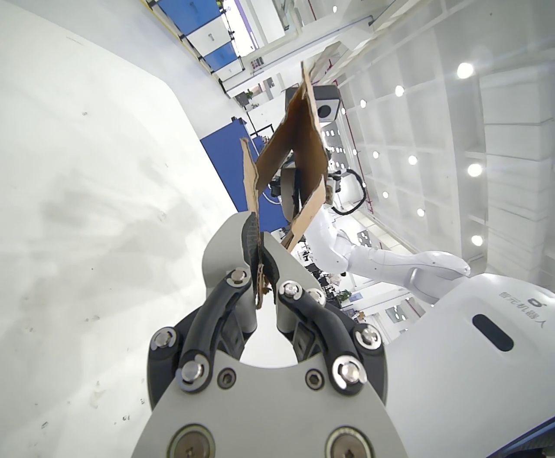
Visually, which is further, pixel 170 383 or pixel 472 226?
pixel 472 226

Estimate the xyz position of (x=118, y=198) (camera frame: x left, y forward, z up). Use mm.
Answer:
(199, 265, 47)

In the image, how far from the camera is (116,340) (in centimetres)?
19.1

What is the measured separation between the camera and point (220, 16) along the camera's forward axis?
11.931 ft

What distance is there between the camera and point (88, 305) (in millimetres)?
180

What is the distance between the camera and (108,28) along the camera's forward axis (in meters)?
1.634

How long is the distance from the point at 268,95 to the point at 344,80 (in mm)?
2776

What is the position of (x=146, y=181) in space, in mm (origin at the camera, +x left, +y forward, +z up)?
(203, 335, 88)

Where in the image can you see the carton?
(299, 143)

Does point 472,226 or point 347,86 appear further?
point 347,86

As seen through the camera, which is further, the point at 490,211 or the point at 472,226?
the point at 472,226

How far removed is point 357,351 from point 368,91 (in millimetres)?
8219

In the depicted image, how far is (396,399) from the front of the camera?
12.53 inches

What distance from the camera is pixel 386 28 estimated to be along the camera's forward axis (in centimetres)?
457.7

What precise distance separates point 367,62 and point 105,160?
26.116 ft

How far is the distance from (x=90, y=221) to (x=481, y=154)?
5.884 meters

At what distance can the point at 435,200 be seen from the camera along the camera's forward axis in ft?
17.659

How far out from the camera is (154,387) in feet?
0.203
